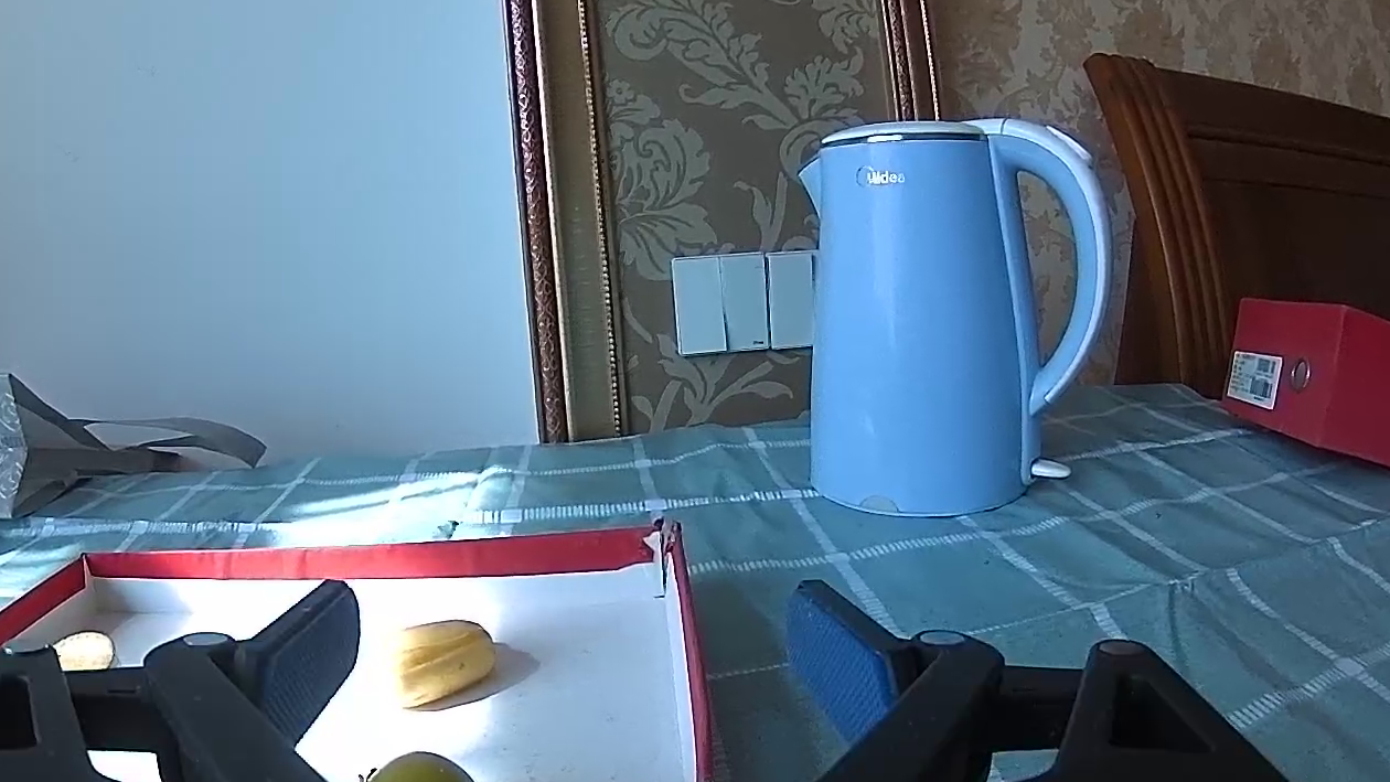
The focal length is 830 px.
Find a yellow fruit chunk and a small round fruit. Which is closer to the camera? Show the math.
Yellow fruit chunk: pixel (445, 660), depth ≈ 30.3 cm
Small round fruit: pixel (419, 779), depth ≈ 21.4 cm
Comparison: 21.4 < 30.3
Closer: small round fruit
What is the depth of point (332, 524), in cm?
53.4
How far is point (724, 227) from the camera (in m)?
0.75
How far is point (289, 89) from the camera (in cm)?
76.6
